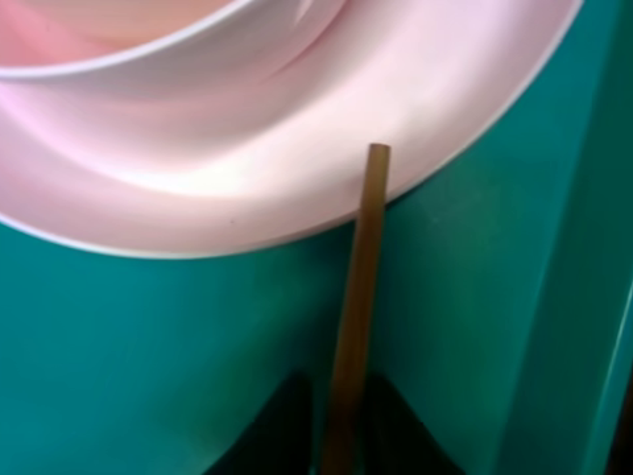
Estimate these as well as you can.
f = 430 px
So which is further, the spot at (594, 326) or the spot at (41, 323)?
Answer:
The spot at (41, 323) is more distant.
So is the spot at (46, 173) further from the camera than 50 millimetres, would you say? Write 1 for yes and 0 for no.
Answer:
1
Please report the distance between the lens and the spot at (410, 403). No need to be exact.
Answer:
About 104 millimetres.
Check: the spot at (89, 38) nearer than 69 millimetres to camera? Write 1 for yes and 0 for no.
Answer:
0
How far into the scene is the spot at (409, 306), counting from the camera? No need to be exact.
Answer:
Estimated at 105 millimetres.
